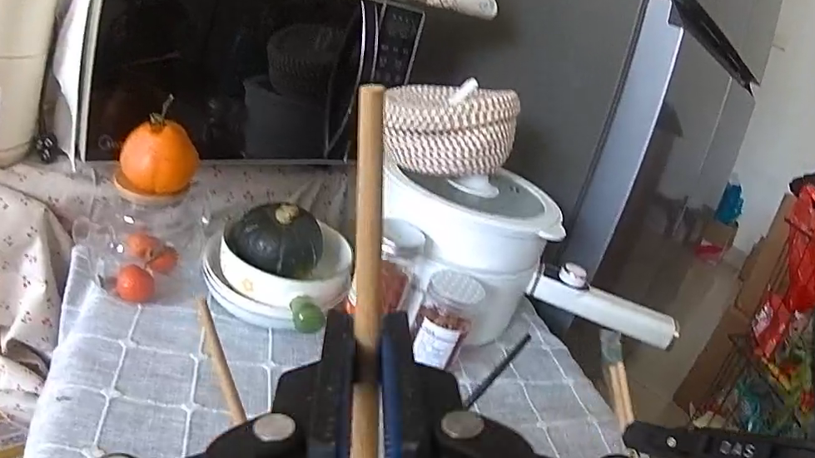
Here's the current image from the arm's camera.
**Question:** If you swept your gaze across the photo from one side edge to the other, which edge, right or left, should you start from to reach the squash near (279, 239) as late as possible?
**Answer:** Right.

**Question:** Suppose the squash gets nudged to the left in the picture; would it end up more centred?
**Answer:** No.

